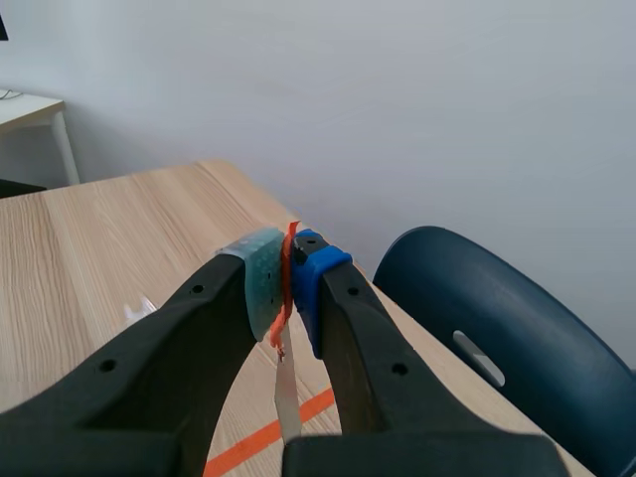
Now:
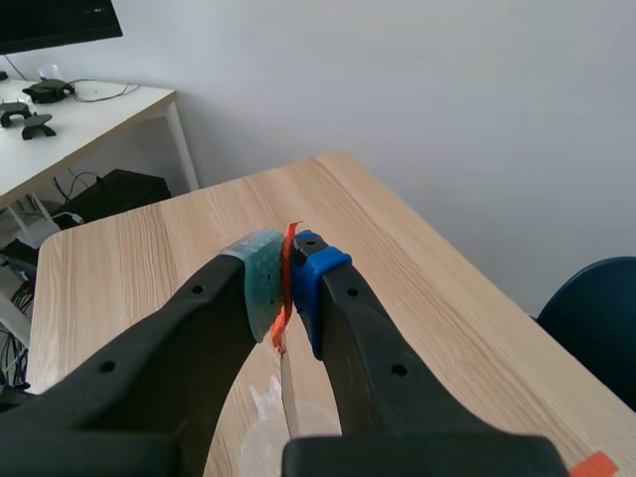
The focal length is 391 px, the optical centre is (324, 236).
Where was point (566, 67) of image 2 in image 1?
[403, 101]
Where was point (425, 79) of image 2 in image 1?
[298, 105]
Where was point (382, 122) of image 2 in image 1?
[263, 140]
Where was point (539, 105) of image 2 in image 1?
[387, 131]
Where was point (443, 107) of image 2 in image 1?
[314, 129]
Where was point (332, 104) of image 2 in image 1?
[219, 123]
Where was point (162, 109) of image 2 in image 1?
[47, 118]
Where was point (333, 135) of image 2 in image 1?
[221, 151]
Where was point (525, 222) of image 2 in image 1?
[385, 228]
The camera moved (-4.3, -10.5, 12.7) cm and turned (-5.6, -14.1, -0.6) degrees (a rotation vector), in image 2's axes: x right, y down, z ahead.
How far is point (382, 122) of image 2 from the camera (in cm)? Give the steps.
In image 1: (263, 140)
Lens distortion: small
Corrected for the turn = (263, 140) rotated by (5.6, 14.1, 0.6) degrees = (361, 99)
Disparity in y = 99 - 122 = -23 px
Pixels from centre = 99 - 236 = -137 px
Depth = (focal length × move down - pixels from centre × move ahead) / disparity = (391 × (-10.5) - (-137) × 12.7) / (-23) = (-4105.5 - (-1739.9)) / (-23) = -2365.6 / (-23) = 102.9 cm
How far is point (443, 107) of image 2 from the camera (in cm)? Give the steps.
In image 1: (314, 129)
Lens distortion: small
Corrected for the turn = (314, 129) rotated by (5.6, 14.1, 0.6) degrees = (414, 84)
Disparity in x = 414 - 443 = -29 px
Pixels from centre = 414 - 324 = 90 px
Depth = (focal length × move right - pixels from centre × move ahead) / disparity = (391 × (-4.3) - 90 × 12.7) / (-29) = (-1681.3 - 1143) / (-29) = -2824.3 / (-29) = 97.4 cm
